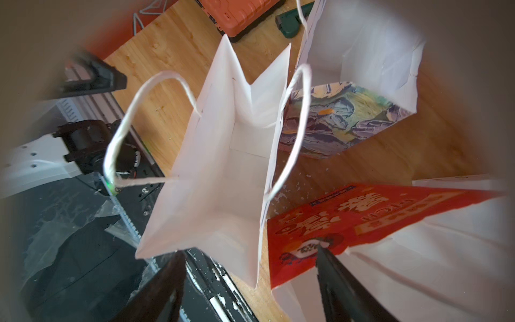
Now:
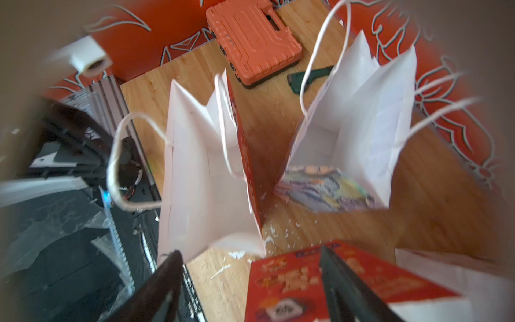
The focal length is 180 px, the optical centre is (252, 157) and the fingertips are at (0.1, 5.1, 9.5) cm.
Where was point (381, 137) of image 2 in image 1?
[395, 45]
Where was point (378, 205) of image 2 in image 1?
[403, 115]
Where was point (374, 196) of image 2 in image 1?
[398, 106]
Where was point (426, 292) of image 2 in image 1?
[466, 199]
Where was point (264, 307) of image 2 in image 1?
[288, 251]
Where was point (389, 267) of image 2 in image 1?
[414, 190]
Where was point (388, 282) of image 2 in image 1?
[417, 202]
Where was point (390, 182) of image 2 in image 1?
[415, 85]
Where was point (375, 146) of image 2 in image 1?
[389, 57]
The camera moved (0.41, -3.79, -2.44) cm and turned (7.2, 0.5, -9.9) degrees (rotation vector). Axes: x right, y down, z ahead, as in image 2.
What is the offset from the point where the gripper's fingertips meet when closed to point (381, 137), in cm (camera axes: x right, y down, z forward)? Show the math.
Match in image 1: (395, 45)
Lens distortion: small, but non-square pixels can throw off triangulation
Depth by eye ≈ 24.0 cm
Right of the camera ≈ 17.2 cm
Down from the camera ≈ -2.5 cm
Offset = (right, down, depth) − fingertips = (17.2, -2.5, 24.0) − (0.1, 5.1, 9.5) = (17.1, -7.6, 14.5) cm
Between the fingers? no
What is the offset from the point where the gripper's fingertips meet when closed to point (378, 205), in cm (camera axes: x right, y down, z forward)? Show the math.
Match in image 1: (403, 115)
Lens distortion: small, but non-square pixels can throw off triangulation
Depth by eye ≈ 18.9 cm
Right of the camera ≈ 13.3 cm
Down from the camera ≈ 4.8 cm
Offset = (right, down, depth) − fingertips = (13.3, 4.8, 18.9) − (0.1, 5.1, 9.5) = (13.2, -0.3, 9.4) cm
Between the fingers? no
